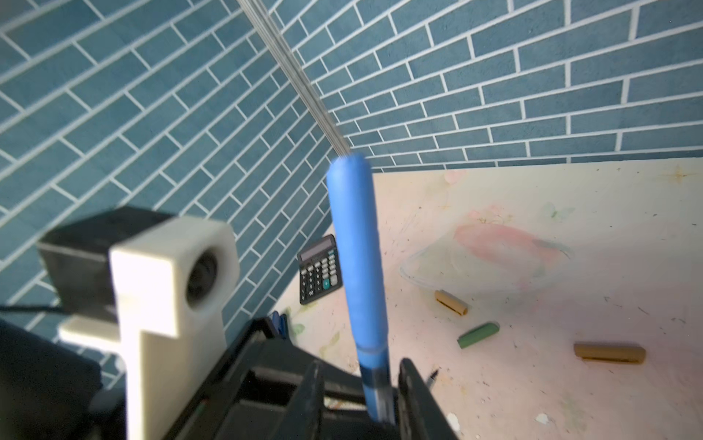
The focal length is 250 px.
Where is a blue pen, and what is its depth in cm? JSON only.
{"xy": [350, 184], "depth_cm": 5.8}
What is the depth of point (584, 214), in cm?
38.6
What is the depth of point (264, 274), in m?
0.685
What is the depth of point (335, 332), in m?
0.498
